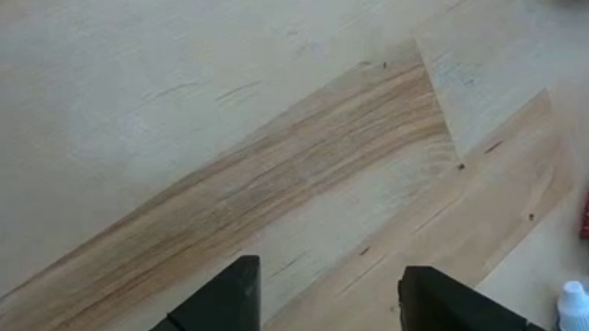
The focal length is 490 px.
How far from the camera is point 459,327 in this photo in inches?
2.99

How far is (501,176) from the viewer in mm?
166

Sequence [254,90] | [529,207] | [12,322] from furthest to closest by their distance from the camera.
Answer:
1. [529,207]
2. [254,90]
3. [12,322]

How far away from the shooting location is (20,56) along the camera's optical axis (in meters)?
0.095

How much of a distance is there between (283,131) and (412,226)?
53mm

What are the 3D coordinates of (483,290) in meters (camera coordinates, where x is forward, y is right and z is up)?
(0.167, 0.065, -0.043)

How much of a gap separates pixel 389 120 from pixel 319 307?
0.183ft

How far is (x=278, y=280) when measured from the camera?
4.99 inches

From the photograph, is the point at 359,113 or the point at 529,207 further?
the point at 529,207

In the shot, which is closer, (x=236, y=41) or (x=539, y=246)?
(x=236, y=41)

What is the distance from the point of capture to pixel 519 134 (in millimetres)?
169

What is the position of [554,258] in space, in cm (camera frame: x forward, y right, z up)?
(18.6, 10.0, -3.6)

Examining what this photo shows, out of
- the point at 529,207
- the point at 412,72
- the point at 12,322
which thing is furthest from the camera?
the point at 529,207

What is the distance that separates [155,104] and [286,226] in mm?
45

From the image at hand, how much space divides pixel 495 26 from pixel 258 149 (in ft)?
0.299

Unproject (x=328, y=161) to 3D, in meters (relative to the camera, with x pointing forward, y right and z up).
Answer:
(0.132, 0.009, 0.001)

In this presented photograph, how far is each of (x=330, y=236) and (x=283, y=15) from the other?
58 millimetres

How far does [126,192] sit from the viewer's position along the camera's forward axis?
106mm

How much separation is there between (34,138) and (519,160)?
14.9 centimetres

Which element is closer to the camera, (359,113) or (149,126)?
(149,126)

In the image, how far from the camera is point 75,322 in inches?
4.05

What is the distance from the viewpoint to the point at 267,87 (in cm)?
12.1

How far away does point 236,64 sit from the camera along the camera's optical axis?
11.6cm
